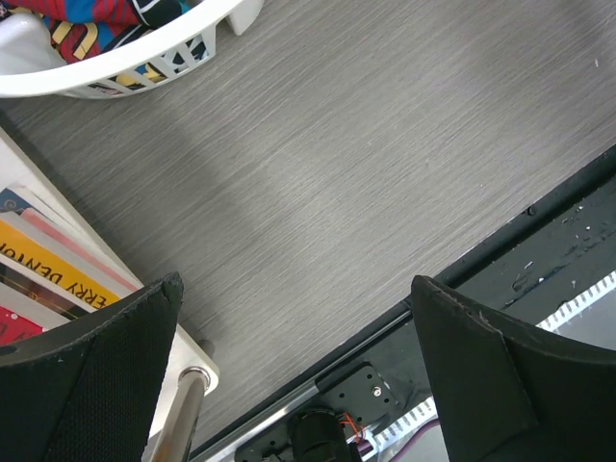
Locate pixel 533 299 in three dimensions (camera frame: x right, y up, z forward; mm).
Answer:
(282, -84, 470)

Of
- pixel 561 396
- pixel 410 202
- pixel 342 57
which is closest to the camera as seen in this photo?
pixel 561 396

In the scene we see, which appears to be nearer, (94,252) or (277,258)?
(94,252)

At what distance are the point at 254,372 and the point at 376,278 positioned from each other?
181mm

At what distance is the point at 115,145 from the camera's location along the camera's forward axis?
387 mm

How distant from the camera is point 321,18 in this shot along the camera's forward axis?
0.393 metres

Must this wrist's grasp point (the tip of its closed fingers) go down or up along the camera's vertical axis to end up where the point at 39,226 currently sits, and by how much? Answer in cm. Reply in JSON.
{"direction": "up", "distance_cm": 2.3}

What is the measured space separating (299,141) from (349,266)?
0.152 meters

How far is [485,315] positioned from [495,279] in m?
0.409

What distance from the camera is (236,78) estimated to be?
0.391 metres

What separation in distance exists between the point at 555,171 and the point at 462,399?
0.447 metres

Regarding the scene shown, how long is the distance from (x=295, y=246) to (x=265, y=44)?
21.6 cm

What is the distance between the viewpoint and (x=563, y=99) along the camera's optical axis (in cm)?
43.8

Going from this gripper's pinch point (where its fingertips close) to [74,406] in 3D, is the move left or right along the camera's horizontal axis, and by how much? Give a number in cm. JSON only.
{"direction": "left", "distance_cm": 4.5}

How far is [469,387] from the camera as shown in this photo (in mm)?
100

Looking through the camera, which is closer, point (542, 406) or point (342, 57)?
point (542, 406)

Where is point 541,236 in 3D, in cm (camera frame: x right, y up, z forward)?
(28.7, -0.4, 46.3)

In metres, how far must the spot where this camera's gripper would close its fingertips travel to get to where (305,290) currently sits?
0.291

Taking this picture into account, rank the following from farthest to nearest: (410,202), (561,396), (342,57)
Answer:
1. (410,202)
2. (342,57)
3. (561,396)

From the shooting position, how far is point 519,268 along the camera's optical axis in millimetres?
465

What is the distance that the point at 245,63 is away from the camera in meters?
0.390

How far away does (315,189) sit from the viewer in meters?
0.419

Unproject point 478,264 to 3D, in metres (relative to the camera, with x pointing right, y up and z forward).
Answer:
(0.212, -0.039, 0.470)

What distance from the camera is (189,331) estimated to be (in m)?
0.426

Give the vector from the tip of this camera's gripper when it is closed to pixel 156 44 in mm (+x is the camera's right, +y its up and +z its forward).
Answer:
(-90, 134, 81)

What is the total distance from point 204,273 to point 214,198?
0.084 m
